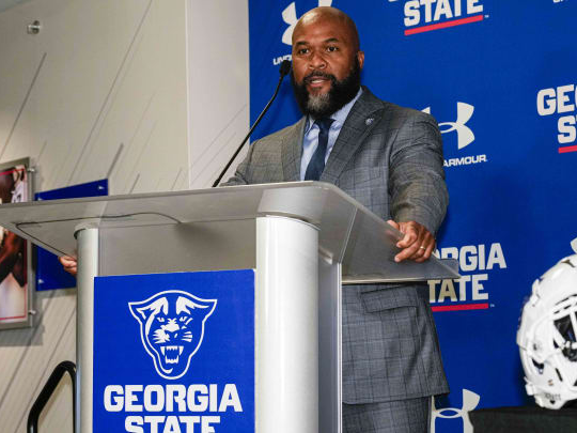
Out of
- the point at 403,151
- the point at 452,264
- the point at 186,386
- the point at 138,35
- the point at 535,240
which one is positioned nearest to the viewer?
the point at 186,386

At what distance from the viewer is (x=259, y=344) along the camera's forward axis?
4.85 ft

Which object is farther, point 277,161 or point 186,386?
point 277,161

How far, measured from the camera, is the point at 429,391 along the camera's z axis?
7.27 feet

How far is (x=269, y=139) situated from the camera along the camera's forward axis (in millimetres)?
2752

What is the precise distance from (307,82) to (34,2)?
106 inches

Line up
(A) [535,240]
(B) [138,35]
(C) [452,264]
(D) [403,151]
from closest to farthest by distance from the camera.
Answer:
(C) [452,264], (D) [403,151], (A) [535,240], (B) [138,35]

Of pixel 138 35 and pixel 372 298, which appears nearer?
pixel 372 298

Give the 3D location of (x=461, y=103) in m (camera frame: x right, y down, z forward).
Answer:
(0.71, -0.47, 3.58)

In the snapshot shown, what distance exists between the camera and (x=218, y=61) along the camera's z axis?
4133 millimetres

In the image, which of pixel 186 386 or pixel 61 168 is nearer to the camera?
pixel 186 386

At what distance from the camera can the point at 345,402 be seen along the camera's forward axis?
7.06ft

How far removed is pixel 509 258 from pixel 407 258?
1.72m

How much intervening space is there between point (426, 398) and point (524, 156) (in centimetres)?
143

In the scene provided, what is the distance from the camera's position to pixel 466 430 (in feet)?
11.1

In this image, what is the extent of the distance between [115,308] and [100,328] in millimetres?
50

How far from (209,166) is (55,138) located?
1115 mm

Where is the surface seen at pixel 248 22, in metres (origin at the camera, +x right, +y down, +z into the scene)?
(-0.20, -0.96, 4.35)

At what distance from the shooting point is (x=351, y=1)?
399 cm

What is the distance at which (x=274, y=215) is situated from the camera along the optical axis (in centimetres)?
151

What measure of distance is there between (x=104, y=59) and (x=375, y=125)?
2.30 m

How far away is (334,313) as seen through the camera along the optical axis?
172cm

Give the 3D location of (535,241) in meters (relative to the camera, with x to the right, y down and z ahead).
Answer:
(0.94, 0.09, 3.29)
